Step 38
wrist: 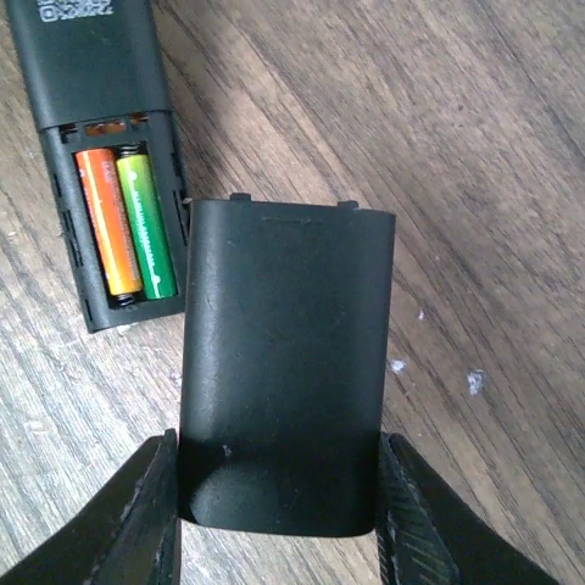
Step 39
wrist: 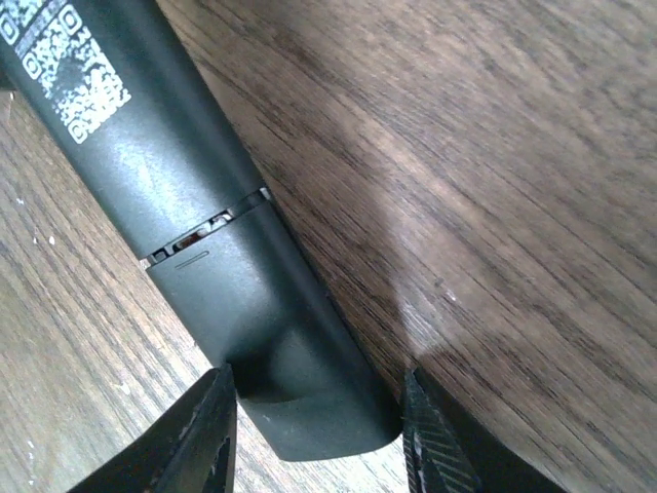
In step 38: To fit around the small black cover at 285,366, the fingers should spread 3.8 centimetres.
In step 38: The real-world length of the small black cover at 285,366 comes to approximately 6.0 centimetres.
